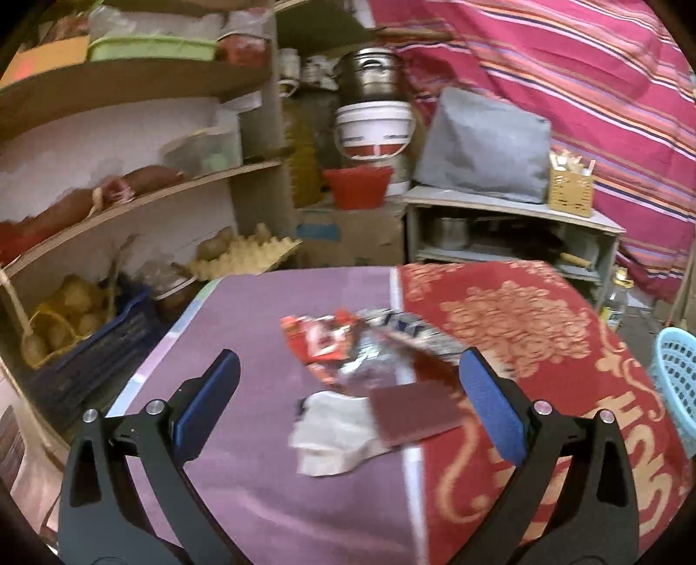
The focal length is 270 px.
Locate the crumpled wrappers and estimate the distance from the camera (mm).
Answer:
[348, 347], 248 mm

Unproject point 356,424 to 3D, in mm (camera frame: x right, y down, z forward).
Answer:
(7, 121, 196)

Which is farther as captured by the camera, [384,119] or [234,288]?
[384,119]

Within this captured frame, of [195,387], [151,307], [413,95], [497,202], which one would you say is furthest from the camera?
[413,95]

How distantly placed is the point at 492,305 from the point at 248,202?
0.809m

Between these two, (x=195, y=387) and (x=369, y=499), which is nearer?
(x=195, y=387)

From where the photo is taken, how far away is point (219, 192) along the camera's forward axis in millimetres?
832

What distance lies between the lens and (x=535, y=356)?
0.845 feet

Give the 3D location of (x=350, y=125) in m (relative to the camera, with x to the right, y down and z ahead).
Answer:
(0.009, -0.565, 0.893)

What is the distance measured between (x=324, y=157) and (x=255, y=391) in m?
0.991

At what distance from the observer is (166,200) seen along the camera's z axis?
637 mm

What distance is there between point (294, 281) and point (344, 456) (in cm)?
34.1

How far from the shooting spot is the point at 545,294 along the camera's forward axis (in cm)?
36.1

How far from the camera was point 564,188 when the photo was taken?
57.9cm

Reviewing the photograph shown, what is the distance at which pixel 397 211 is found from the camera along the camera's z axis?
76.0cm

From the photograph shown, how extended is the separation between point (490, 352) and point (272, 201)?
0.756 meters

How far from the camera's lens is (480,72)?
76.0 cm

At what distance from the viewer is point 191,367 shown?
0.297 metres
